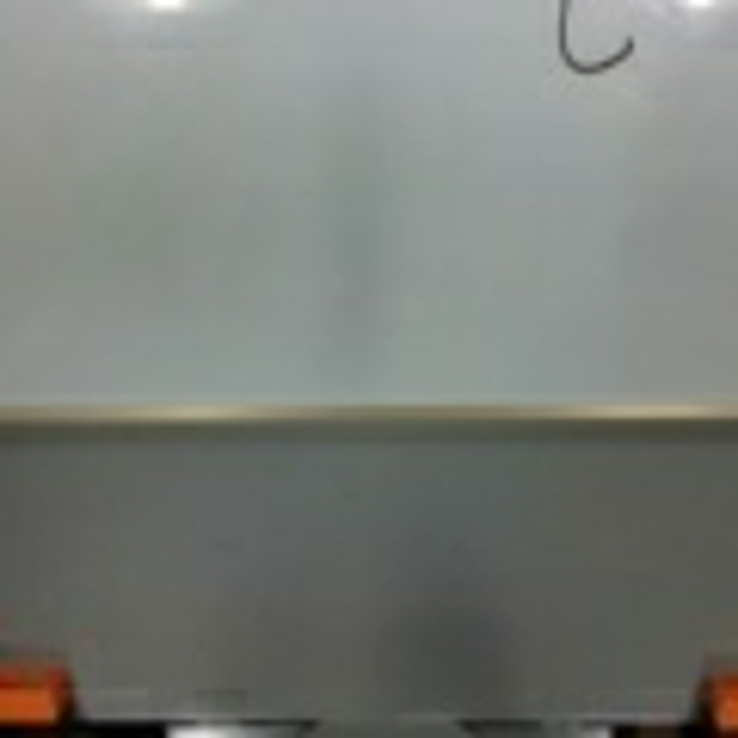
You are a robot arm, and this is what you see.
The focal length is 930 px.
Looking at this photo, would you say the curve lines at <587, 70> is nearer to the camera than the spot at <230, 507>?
Yes.
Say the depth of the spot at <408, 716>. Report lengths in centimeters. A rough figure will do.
38
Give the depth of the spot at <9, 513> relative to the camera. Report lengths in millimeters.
347
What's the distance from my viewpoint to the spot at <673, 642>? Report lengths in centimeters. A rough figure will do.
37
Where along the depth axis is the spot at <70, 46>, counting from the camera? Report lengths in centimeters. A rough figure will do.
29
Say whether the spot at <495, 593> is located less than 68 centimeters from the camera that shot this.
Yes.
